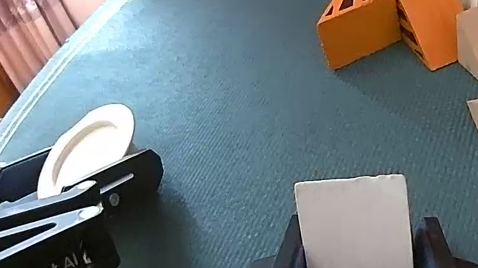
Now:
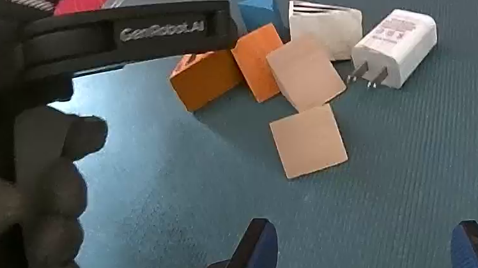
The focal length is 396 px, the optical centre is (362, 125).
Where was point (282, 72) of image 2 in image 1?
[474, 39]
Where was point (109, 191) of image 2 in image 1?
[216, 163]
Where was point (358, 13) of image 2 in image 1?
out of view
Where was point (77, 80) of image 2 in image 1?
[149, 17]
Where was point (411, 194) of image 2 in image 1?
out of view
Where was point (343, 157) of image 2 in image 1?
out of view
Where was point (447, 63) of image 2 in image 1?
out of view
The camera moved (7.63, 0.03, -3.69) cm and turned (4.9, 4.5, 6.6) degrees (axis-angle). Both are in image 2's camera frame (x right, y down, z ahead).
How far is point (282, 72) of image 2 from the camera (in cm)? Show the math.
Match in image 1: (474, 39)
Lens distortion: too large to triangulate
Depth by eye ≈ 21.3 cm
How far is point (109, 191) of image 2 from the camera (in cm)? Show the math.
Match in image 1: (216, 163)
Lens distortion: too large to triangulate
Depth by eye ≈ 20.3 cm
